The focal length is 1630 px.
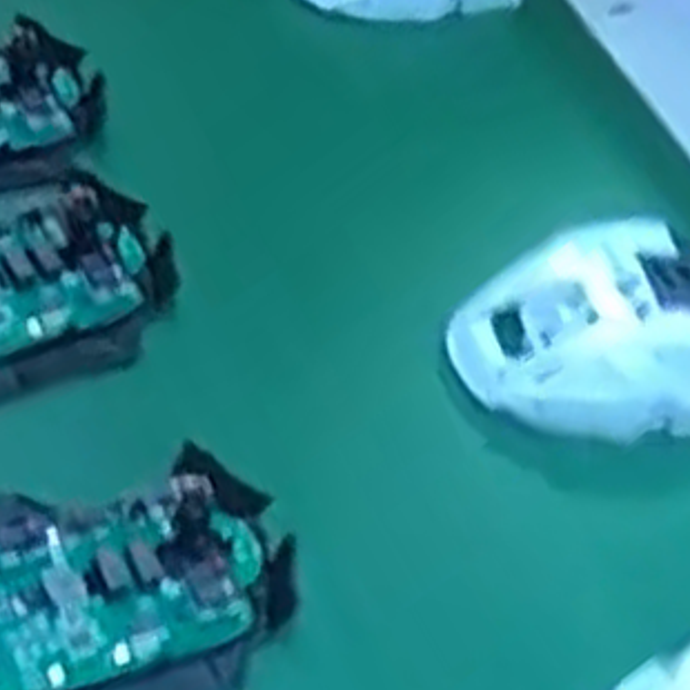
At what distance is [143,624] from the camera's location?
0.422 m

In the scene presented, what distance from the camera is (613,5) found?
2.273 feet

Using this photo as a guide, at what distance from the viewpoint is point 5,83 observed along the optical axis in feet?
1.832

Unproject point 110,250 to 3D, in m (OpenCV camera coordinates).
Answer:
(-0.074, -0.030, 0.512)

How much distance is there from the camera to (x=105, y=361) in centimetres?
49.2

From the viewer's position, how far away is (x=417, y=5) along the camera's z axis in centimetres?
66.3

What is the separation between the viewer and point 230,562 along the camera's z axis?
435mm

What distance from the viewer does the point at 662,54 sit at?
67.7cm

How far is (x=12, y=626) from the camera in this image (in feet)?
1.353

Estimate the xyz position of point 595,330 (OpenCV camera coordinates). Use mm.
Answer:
(77, -5, 502)

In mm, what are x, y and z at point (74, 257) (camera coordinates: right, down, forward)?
(-85, -28, 507)

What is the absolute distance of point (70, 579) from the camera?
0.425m
